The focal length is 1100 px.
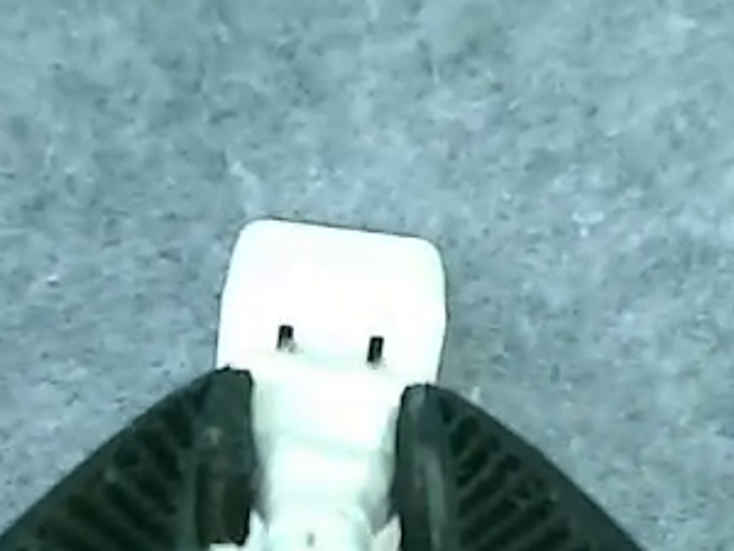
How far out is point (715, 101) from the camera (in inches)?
5.92

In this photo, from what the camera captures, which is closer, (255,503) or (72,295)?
(255,503)

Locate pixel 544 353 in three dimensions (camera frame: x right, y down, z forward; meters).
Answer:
(0.027, 0.012, 0.170)

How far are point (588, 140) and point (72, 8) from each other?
2.83 inches

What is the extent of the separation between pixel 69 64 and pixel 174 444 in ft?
0.19

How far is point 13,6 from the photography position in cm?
14.2

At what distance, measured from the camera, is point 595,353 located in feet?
0.56

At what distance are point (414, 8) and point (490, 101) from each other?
0.02m

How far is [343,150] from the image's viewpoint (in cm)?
15.3

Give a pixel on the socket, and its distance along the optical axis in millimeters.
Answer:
(331,336), 150 millimeters

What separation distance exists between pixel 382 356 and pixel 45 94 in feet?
0.19

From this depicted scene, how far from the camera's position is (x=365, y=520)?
121 millimetres

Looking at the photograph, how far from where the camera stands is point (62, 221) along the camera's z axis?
0.516 ft

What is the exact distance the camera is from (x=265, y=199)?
0.16 m

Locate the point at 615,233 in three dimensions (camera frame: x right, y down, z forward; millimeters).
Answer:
(36, -6, 160)

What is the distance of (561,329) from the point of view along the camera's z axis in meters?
0.17
